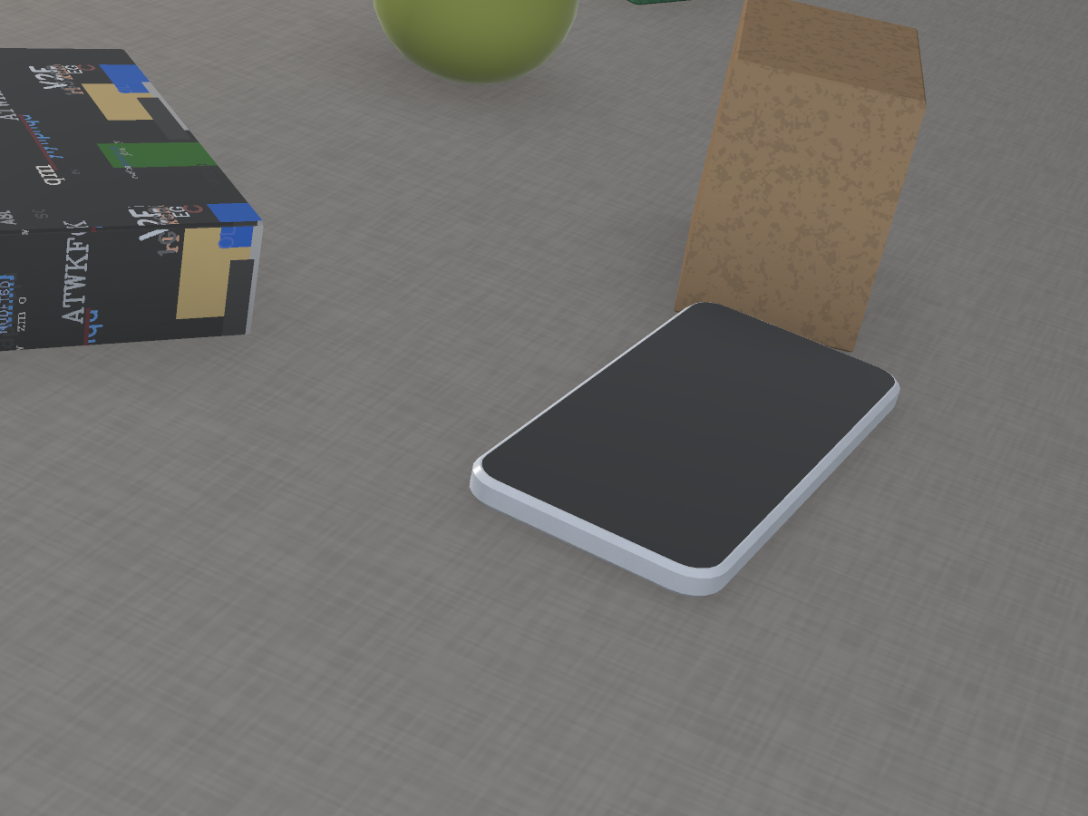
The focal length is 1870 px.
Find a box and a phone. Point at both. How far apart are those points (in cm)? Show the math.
Box: at (804, 169), depth ≈ 55.7 cm
Phone: at (687, 447), depth ≈ 49.4 cm
Offset across the image ≈ 9.1 cm
Depth offset = 55.7 − 49.4 = 6.3 cm
Total distance = √(offset across the image² + depth offset²) = √(9.1² + 6.3²) = 11.1 cm
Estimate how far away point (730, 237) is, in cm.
57.1
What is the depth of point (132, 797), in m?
0.35
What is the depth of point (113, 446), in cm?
45.8
